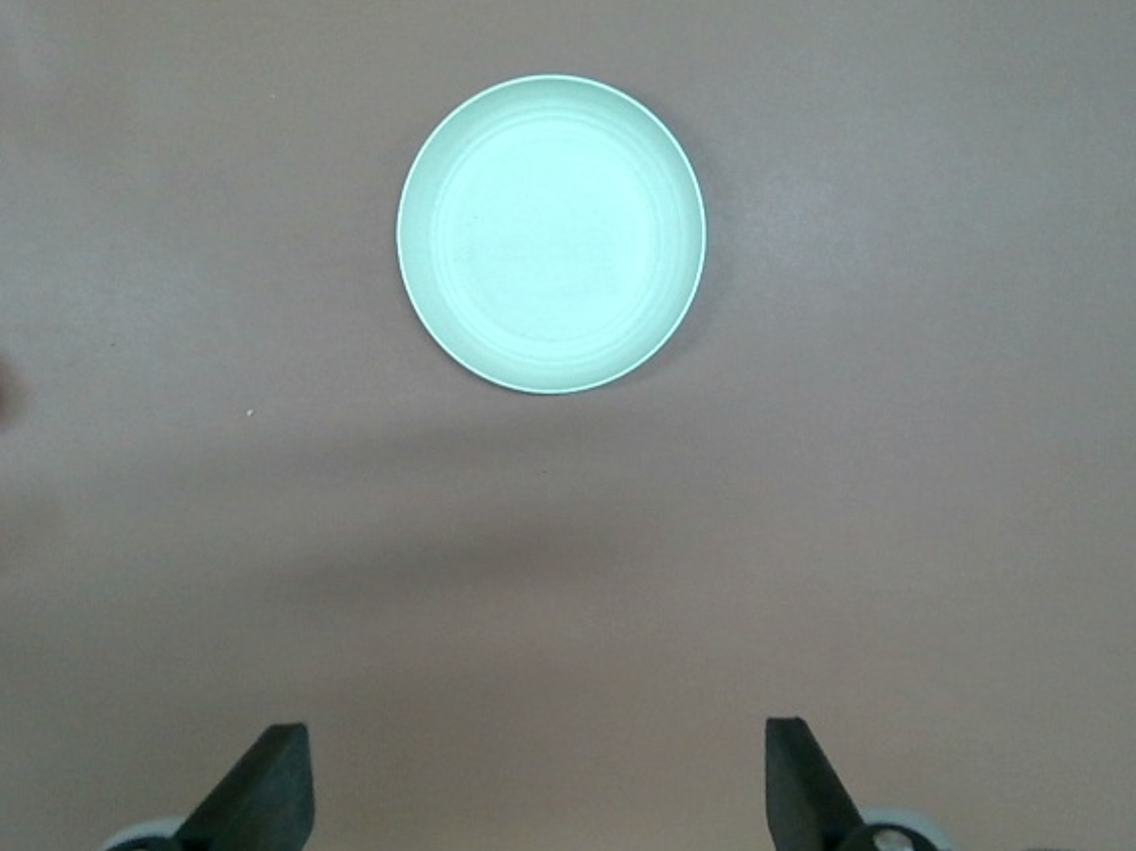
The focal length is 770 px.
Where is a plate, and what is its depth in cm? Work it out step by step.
Pixel: (552, 229)
Endpoints: (440, 124), (661, 345)
Size in pixels = sqrt((661 - 440)**2 + (345 - 124)**2) = 313 px
Physical size ~ 22.6 cm
Distance from the camera = focal length * physical size / size in pixels = 770 * 22.6 / 313 = 55.6 cm
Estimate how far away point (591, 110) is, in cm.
55.9
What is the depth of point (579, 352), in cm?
58.8
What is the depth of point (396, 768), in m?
0.671
